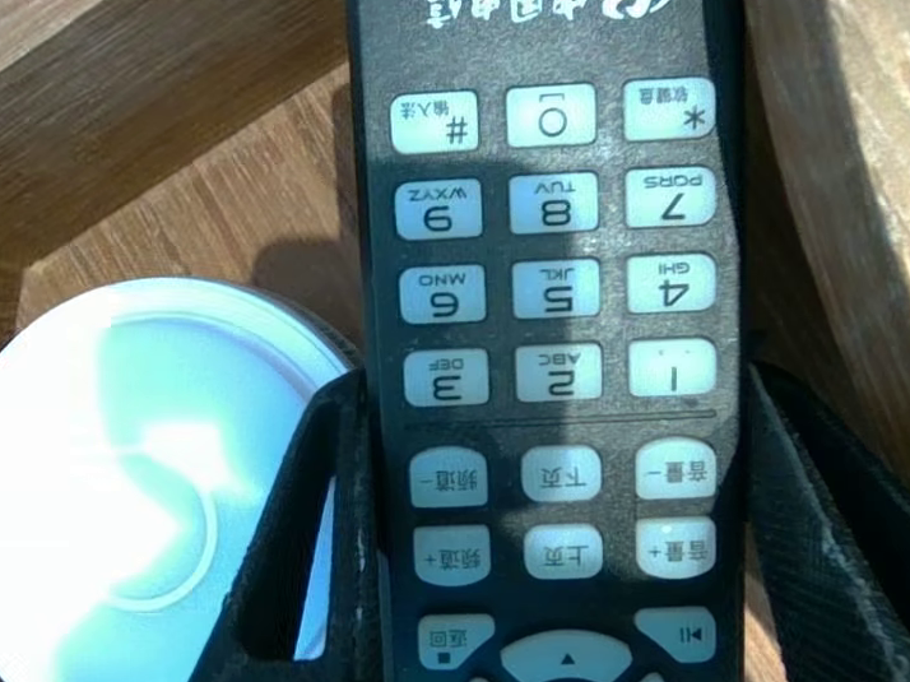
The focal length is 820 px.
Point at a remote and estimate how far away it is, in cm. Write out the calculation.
Location: (546, 29)
Edges: (367, 379), (738, 377)
Apparent size = √((738 − 367)² + (379 − 377)²) = 371 px
True size ≈ 4.5 cm
Distance from the camera = focal length × true size ÷ apparent size = 820 × 4.5 ÷ 371 = 9.9 cm
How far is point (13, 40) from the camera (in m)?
0.132
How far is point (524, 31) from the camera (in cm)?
9.2
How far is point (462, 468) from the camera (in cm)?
10.1
